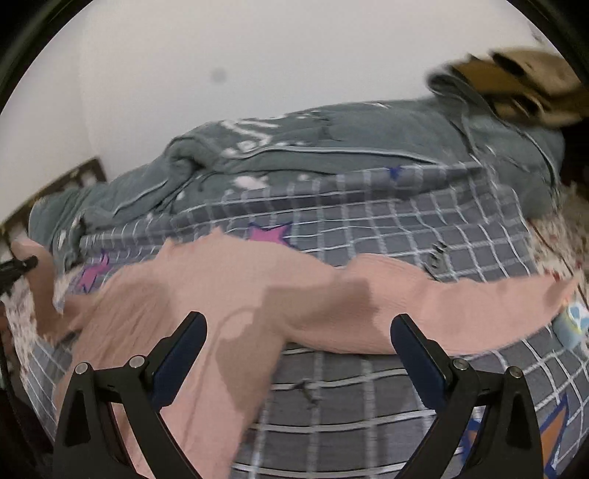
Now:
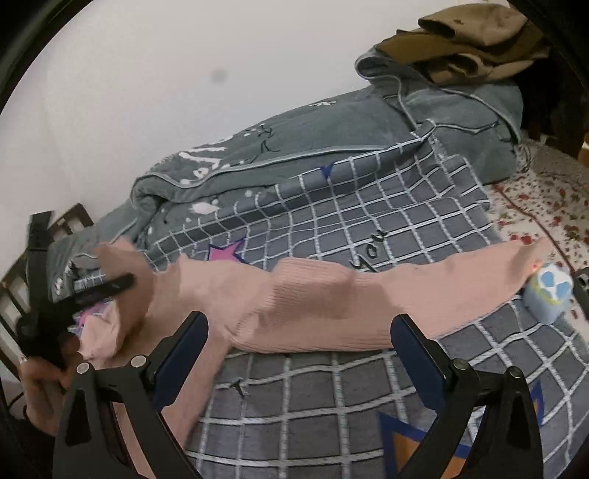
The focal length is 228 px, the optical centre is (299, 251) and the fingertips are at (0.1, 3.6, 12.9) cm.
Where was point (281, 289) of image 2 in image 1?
[361, 284]
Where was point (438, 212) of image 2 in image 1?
[490, 236]
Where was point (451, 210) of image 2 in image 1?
[498, 236]
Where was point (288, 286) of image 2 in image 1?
[369, 282]
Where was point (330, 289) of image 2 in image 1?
[408, 292]
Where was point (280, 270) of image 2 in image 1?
[361, 264]
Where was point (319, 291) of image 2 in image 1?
[397, 293]
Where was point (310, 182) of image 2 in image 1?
[377, 179]
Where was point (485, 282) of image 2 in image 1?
[528, 307]
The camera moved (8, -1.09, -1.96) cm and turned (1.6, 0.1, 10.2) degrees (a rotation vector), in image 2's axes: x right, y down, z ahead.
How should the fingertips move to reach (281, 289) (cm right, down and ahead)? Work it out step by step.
In image 1: (361, 284)
Lens distortion: small
With the camera's turn undone = (361, 284) rotated by (-1.6, -0.1, -10.2) degrees = (366, 279)
Shift in x = 366 - 281 = 85 px
Pixels from centre = 366 - 299 = 67 px
Depth = (focal length * move right - pixels from centre * move ahead) / shift = (228 * 8 - 67 * (-1.96)) / 85 = (1824 - (-131.32)) / 85 = 1955.32 / 85 = 23.0 cm
Right of the camera = (x - centre x) * depth / focal length = (281 - 299) * 23.0 / 228 = -1.8 cm
Down from the camera = (y - centre y) * depth / focal length = (289 - 251) * 23.0 / 228 = 3.8 cm
From the fingertips = (right, down, depth) - fingertips = (-1.8, 3.8, 23.0) - (0.1, 3.6, 12.9) = (-1.9, 0.2, 10.1) cm
Between the fingers? no
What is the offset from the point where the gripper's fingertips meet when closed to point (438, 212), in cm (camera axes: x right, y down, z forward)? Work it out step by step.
In image 1: (490, 236)
Lens distortion: too large to triangulate
Depth by eye: about 27.1 cm
Right of the camera: about 19.4 cm
Down from the camera: about -5.4 cm
From the fingertips = (right, down, depth) - fingertips = (19.4, -5.4, 27.1) - (0.1, 3.6, 12.9) = (19.3, -9.0, 14.2) cm
Between the fingers? no
